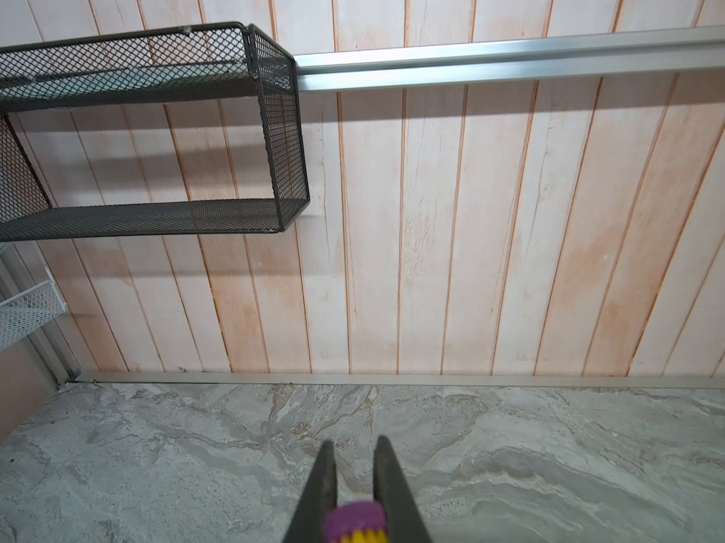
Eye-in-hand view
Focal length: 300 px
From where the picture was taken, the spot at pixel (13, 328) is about 34.0 centimeters away.
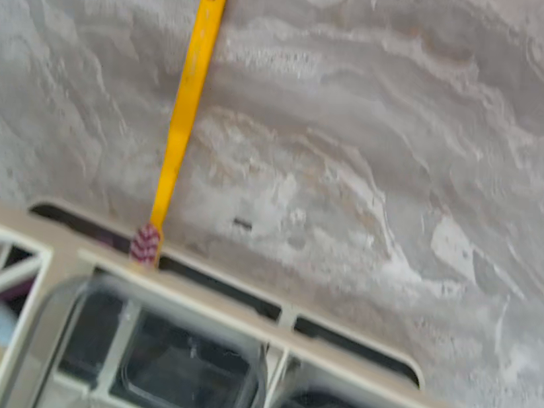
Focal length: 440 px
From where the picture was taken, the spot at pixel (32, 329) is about 14.2 centimeters away.
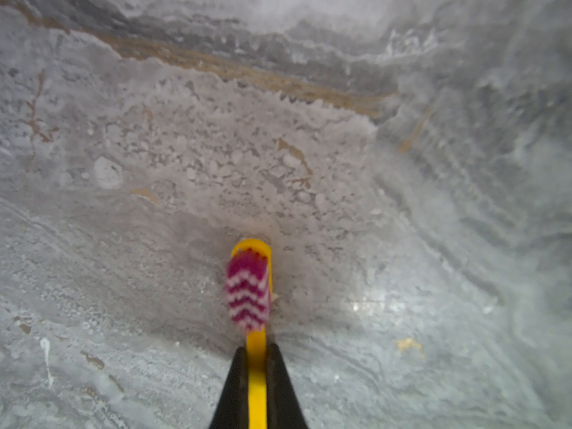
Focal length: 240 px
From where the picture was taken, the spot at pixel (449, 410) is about 9.9 centimeters away.
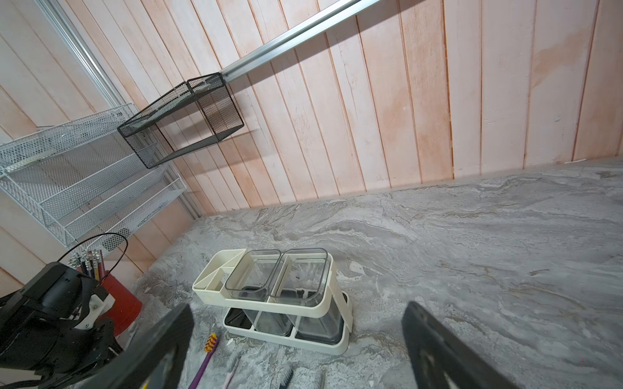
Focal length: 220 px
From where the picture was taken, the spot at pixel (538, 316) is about 25.2 centimeters away.
